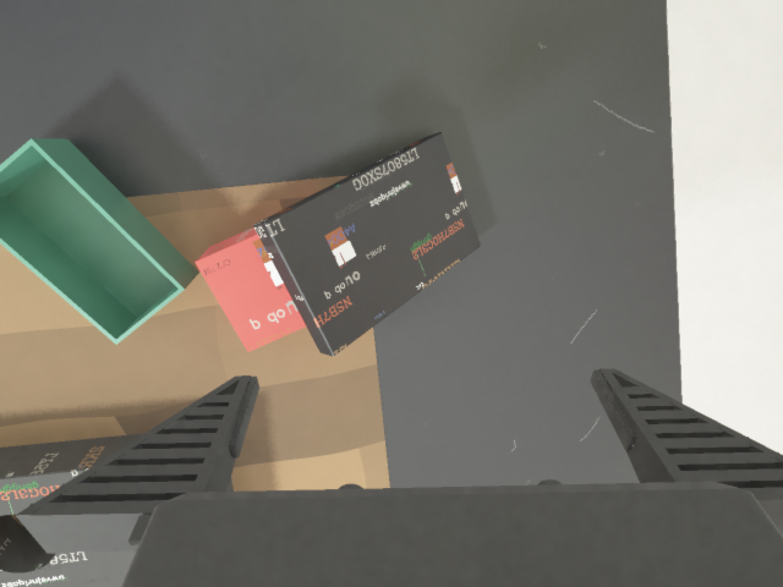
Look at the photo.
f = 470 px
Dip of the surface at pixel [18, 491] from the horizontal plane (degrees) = 0
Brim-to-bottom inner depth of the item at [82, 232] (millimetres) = 24
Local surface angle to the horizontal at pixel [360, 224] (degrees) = 31
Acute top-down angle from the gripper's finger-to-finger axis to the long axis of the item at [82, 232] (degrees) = 54
